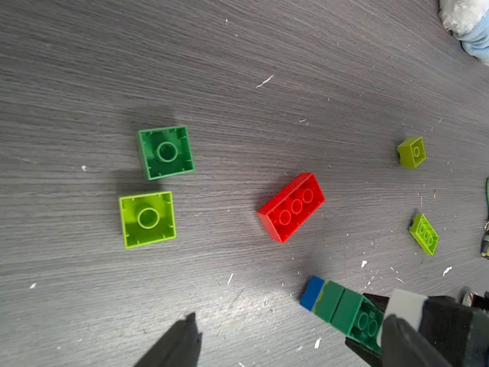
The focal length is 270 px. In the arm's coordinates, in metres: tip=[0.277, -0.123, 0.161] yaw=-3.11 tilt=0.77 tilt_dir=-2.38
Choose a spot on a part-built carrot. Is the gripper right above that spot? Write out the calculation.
Part-built carrot: pixel (341, 310)
Going straight down, the gripper lands at: (176, 253)
Offset right in the picture: about 0.123 m
Offset up in the picture: about -0.053 m
Picture right, in the arm's axes = (cos(yaw), sin(yaw)) = (cos(-3.11), sin(-3.11)) = (-1.000, -0.032)
Picture up, in the arm's axes = (-sin(yaw), cos(yaw)) = (0.032, -1.000)
Move = offset right * picture right + offset up * picture up = 0.123 * (-1.000, -0.032) + (-0.053) * (0.032, -1.000) = (-0.125, 0.049) m
New position = tip + move = (0.277, -0.123) + (-0.125, 0.049) = (0.152, -0.074) m
Length of the move = sqrt((-0.125)^2 + 0.049^2) = 0.134 m
Lined up (within 0.02 m)? 0.134 >= 0.02, so no
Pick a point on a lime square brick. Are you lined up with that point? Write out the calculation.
Lime square brick: pixel (147, 219)
Going straight down, the gripper lands at: (176, 253)
Offset right in the picture: about -0.024 m
Offset up in the picture: about 0.029 m
Picture right, in the arm's axes = (cos(yaw), sin(yaw)) = (cos(-3.11), sin(-3.11)) = (-1.000, -0.032)
Picture up, in the arm's axes = (-sin(yaw), cos(yaw)) = (0.032, -1.000)
Move = offset right * picture right + offset up * picture up = -0.024 * (-1.000, -0.032) + 0.029 * (0.032, -1.000) = (0.025, -0.028) m
New position = tip + move = (0.277, -0.123) + (0.025, -0.028) = (0.302, -0.151) m
Length of the move = sqrt(0.025^2 + (-0.028)^2) = 0.038 m
Lined up (within 0.02 m)? 0.038 >= 0.02, so no
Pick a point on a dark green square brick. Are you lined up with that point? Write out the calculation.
Dark green square brick: pixel (166, 152)
Going straight down, the gripper lands at: (176, 253)
Offset right in the picture: about -0.012 m
Offset up in the picture: about 0.072 m
Picture right, in the arm's axes = (cos(yaw), sin(yaw)) = (cos(-3.11), sin(-3.11)) = (-1.000, -0.032)
Picture up, in the arm's axes = (-sin(yaw), cos(yaw)) = (0.032, -1.000)
Move = offset right * picture right + offset up * picture up = -0.012 * (-1.000, -0.032) + 0.072 * (0.032, -1.000) = (0.014, -0.072) m
New position = tip + move = (0.277, -0.123) + (0.014, -0.072) = (0.291, -0.195) m
Length of the move = sqrt(0.014^2 + (-0.072)^2) = 0.073 m
Lined up (within 0.02 m)? 0.073 >= 0.02, so no
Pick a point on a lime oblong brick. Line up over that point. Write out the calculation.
Lime oblong brick: pixel (424, 233)
Going straight down, the gripper lands at: (176, 253)
Offset right in the picture: about 0.354 m
Offset up in the picture: about -0.018 m (measured in the arm's xy plane; from this camera angle, the point appears above the landing spot)
Picture right, in the arm's axes = (cos(yaw), sin(yaw)) = (cos(-3.11), sin(-3.11)) = (-1.000, -0.032)
Picture up, in the arm's axes = (-sin(yaw), cos(yaw)) = (0.032, -1.000)
Move = offset right * picture right + offset up * picture up = 0.354 * (-1.000, -0.032) + (-0.018) * (0.032, -1.000) = (-0.355, 0.007) m
New position = tip + move = (0.277, -0.123) + (-0.355, 0.007) = (-0.078, -0.116) m
Length of the move = sqrt((-0.355)^2 + 0.007^2) = 0.355 m
Already lined up (within 0.02 m)? 0.355 >= 0.02, so no
